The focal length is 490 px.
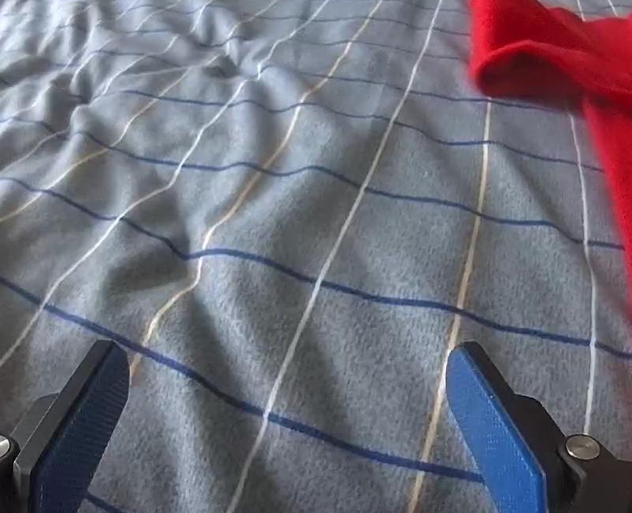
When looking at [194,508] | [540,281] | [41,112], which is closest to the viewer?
[194,508]

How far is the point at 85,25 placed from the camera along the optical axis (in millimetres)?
359

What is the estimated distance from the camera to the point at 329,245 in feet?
0.553

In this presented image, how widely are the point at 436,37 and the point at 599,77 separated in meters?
0.121

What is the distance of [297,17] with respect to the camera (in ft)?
1.111

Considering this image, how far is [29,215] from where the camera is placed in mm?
182

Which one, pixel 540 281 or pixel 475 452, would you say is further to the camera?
pixel 540 281

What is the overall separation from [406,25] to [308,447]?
30.0cm

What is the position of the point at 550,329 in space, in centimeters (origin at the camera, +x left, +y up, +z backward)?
(-7.4, -2.4, -14.1)

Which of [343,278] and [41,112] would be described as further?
[41,112]

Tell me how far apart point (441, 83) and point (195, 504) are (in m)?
0.237

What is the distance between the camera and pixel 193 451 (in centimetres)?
12.3

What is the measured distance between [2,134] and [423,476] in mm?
268

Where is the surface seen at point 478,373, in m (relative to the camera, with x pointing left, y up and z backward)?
(-0.035, -0.026, -0.100)

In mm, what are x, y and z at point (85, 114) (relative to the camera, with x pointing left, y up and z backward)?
(131, 80, -247)

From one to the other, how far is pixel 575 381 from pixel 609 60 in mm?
260

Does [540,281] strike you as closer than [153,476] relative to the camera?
No

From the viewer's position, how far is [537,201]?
17.9cm

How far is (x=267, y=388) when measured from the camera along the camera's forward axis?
0.443 ft

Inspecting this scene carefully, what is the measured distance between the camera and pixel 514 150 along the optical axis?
0.206m

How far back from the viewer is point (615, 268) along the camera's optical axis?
0.156 m

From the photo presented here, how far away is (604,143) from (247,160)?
0.170 metres

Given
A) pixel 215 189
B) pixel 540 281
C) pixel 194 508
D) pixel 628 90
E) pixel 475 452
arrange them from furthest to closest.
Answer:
pixel 628 90, pixel 215 189, pixel 540 281, pixel 194 508, pixel 475 452
